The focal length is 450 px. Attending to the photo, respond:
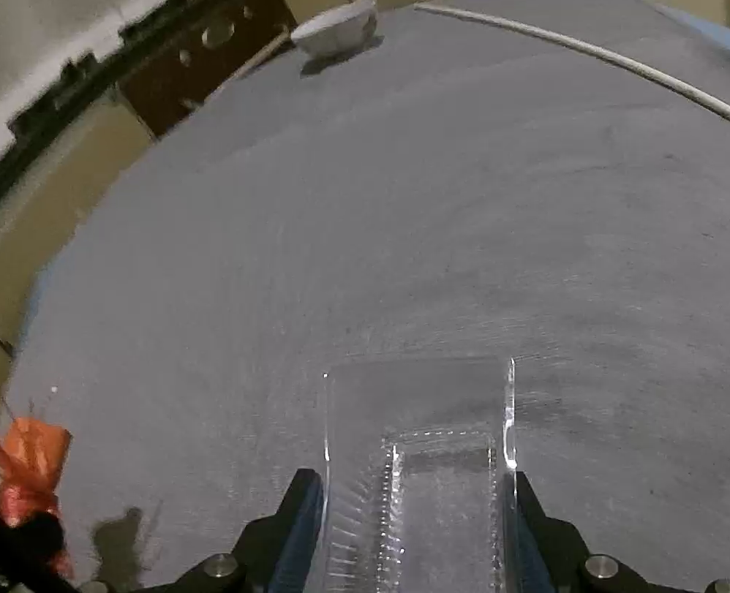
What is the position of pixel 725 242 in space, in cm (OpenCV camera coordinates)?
(16.1, -3.2, 15.6)

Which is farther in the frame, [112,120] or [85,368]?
[112,120]

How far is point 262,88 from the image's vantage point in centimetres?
59.3

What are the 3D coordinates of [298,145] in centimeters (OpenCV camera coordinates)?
(-6.0, -13.6, 38.5)

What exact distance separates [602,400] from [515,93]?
0.827ft

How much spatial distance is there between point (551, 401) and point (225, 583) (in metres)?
0.127

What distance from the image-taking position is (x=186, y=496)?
7.62 inches

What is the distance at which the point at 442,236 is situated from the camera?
0.755ft

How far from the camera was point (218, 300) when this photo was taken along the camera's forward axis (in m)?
0.280

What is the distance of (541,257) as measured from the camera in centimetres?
19.5

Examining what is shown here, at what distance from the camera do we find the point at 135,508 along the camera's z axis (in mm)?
202

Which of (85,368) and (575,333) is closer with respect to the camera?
(575,333)

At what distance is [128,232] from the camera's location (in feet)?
1.483

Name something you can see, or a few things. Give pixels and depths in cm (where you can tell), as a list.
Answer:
- long white rod (603, 55): 29.9 cm
- white bowl (336, 30): 48.2 cm
- grey-covered desk (544, 227): 20.6 cm
- clear plastic clamshell box (423, 520)

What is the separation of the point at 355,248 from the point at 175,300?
14.4 cm

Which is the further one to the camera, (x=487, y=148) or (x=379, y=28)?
(x=379, y=28)

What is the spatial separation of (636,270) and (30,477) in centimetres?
27.8

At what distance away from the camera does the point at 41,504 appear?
0.142 metres
